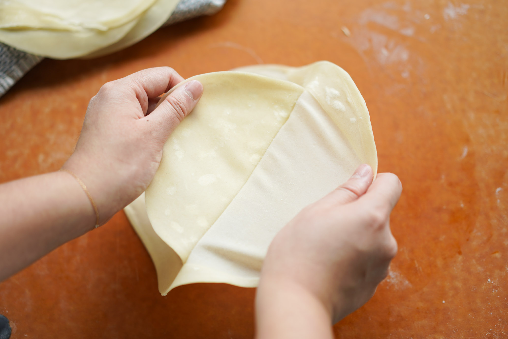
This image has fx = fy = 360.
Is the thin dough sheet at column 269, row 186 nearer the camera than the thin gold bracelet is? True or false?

False.

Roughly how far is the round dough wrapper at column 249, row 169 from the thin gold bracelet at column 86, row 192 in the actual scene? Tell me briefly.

Looks like 0.129 m.

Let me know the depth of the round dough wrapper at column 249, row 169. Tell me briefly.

Around 0.315 m.

